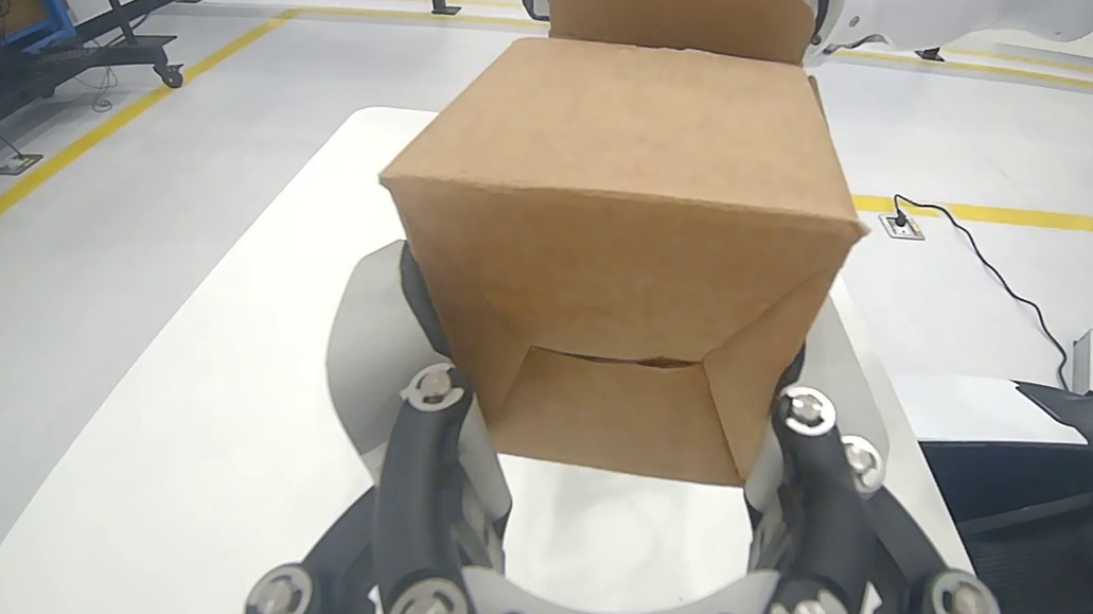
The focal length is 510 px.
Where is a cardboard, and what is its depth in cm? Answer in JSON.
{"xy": [631, 221], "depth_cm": 8.0}
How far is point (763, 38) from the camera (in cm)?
12.0
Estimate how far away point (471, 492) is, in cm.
8.9
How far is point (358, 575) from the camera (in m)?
0.079
